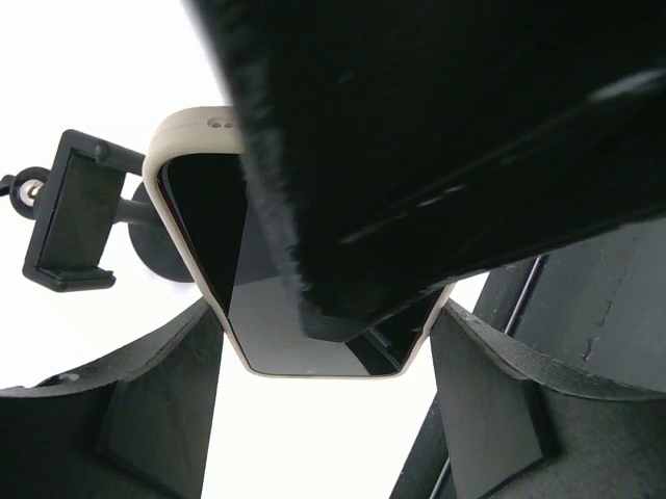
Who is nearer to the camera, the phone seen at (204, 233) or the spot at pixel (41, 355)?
The phone seen at (204, 233)
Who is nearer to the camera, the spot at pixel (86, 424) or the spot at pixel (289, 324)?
The spot at pixel (86, 424)
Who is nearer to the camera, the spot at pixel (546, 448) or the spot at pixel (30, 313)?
The spot at pixel (546, 448)
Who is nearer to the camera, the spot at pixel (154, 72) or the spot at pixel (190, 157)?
The spot at pixel (190, 157)
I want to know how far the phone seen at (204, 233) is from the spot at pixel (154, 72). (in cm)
35.6 centimetres
